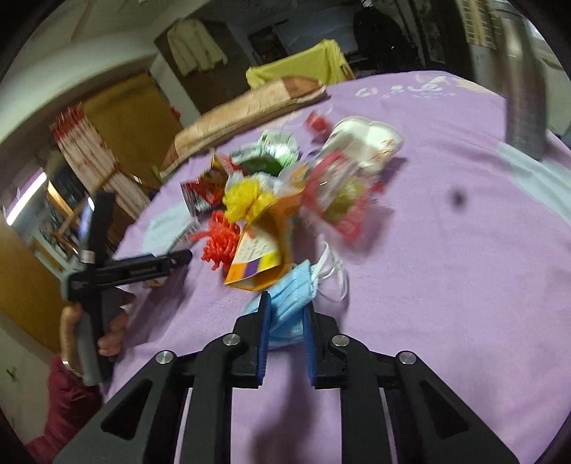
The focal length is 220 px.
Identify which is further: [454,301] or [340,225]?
[340,225]

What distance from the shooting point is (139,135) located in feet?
5.460

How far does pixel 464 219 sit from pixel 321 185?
12.6 cm

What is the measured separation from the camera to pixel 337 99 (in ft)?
1.562

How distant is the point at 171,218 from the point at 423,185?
0.408m

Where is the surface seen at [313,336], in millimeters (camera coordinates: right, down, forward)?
(11, 37, 82)

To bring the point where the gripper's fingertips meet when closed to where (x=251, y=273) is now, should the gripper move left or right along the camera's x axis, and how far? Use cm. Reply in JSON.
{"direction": "left", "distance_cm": 2.5}

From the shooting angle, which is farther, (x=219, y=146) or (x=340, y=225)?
(x=219, y=146)

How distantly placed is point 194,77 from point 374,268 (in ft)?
9.103

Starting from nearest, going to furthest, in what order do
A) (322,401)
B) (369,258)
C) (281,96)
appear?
1. (322,401)
2. (369,258)
3. (281,96)

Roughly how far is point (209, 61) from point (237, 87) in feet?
2.023

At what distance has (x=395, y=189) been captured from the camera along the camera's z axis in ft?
0.635

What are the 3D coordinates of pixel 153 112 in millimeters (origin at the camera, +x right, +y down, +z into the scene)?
(-1493, -1465, 1815)

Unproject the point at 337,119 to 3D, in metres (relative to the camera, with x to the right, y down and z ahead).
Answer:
(0.099, -0.243, 0.373)

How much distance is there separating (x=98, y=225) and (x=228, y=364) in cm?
19.8

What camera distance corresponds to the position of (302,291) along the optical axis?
0.115 m

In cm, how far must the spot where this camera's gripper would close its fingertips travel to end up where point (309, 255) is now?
6.5

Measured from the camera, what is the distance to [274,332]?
113 mm

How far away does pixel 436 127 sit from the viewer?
23.2cm

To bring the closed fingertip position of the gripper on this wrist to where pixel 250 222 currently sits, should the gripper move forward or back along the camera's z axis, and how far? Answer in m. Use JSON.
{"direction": "forward", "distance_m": 0.046}

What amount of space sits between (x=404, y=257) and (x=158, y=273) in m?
0.220

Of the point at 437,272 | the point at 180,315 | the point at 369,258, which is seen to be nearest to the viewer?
the point at 437,272

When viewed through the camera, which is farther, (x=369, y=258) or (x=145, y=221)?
(x=145, y=221)

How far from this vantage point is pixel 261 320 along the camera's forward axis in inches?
3.60

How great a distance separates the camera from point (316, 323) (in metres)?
0.092

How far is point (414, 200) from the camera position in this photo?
175mm

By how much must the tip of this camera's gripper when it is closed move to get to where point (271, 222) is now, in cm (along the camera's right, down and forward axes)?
(-1.2, -5.2, 3.3)
